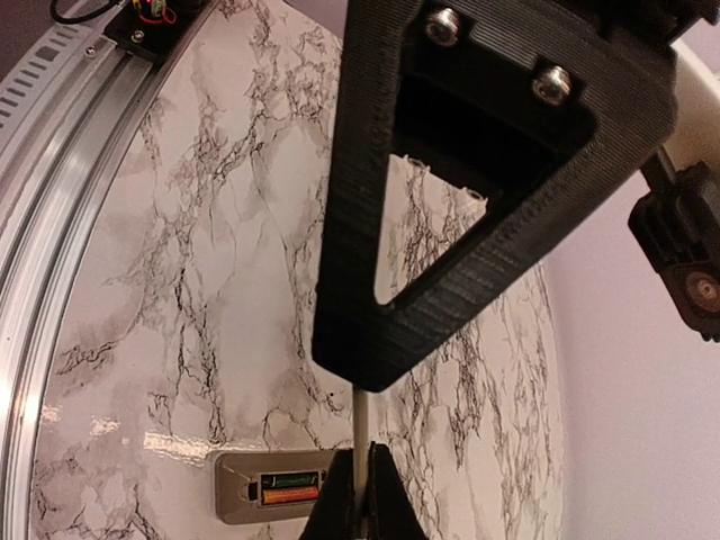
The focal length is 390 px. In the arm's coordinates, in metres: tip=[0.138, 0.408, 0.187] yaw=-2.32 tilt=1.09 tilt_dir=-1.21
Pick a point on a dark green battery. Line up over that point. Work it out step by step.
Dark green battery: at (296, 478)
Spot straight below the gripper: (177, 441)
Error right in the picture ≈ 0.078 m
Error up in the picture ≈ -0.021 m
Picture right, in the arm's axes = (cos(yaw), sin(yaw)) = (cos(-2.32), sin(-2.32)) = (-0.681, -0.732)
Picture up, in the arm's axes = (-sin(yaw), cos(yaw)) = (0.732, -0.681)
Move = error right × picture right + error up × picture up = 0.078 × (-0.681, -0.732) + (-0.021) × (0.732, -0.681) = (-0.068, -0.043) m
New position = tip + move = (0.138, 0.408) + (-0.068, -0.043) = (0.070, 0.365) m
Distance to move = √((-0.068)² + (-0.043)²) = 0.080 m
Lined up already (within 0.02 m)? 0.080 ≥ 0.02, so no
